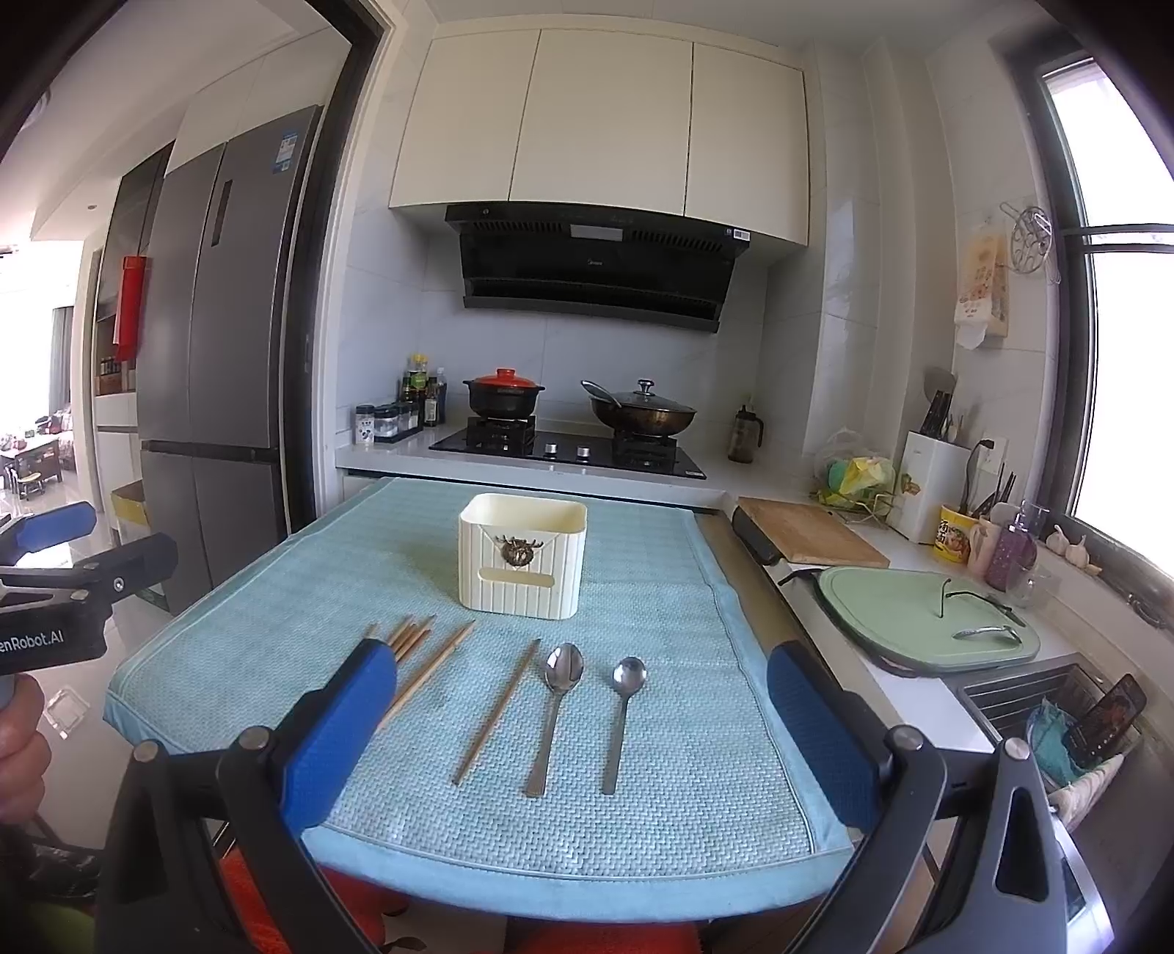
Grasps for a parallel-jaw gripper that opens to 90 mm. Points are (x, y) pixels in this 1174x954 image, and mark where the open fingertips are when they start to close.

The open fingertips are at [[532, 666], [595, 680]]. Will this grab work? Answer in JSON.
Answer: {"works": true}

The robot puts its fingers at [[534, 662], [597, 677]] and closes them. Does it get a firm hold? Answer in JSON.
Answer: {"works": true}

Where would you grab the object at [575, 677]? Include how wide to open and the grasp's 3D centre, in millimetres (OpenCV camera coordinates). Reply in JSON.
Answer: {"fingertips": [[536, 669], [591, 677]], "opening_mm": 60, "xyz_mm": [-18, 181, 471]}

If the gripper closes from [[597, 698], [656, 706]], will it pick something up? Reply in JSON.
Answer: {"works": false, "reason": "misses"}

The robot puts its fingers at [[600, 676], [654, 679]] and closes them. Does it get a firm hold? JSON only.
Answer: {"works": true}

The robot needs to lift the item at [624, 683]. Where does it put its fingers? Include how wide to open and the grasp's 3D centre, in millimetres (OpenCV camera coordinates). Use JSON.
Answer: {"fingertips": [[603, 676], [652, 685]], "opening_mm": 55, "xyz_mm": [53, 190, 469]}

